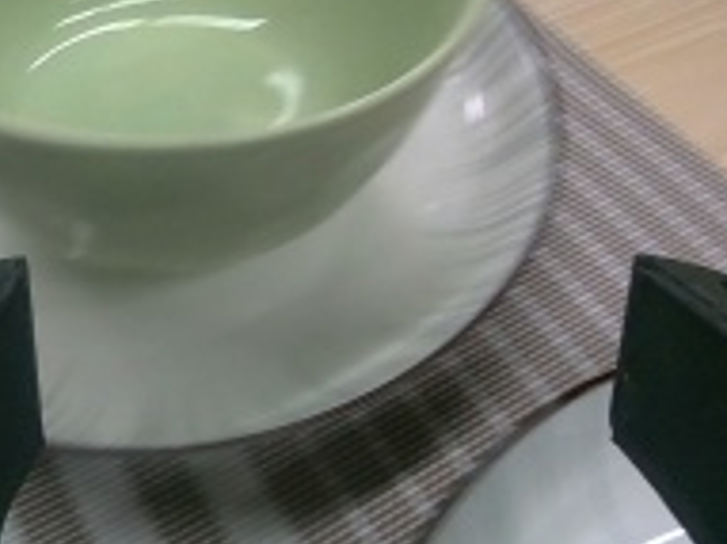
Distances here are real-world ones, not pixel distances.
distance the spot at pixel (x=43, y=138) and the spot at pixel (x=629, y=119)
A rough figure will do. Spell it out.
Seven inches
Estimate how far from the lens the spot at pixel (x=530, y=70) is. A rough figure will do. Spell it out.
Eight inches
Next: the spot at pixel (x=538, y=199) or the spot at pixel (x=237, y=173), which is closer to the camera?
The spot at pixel (x=237, y=173)
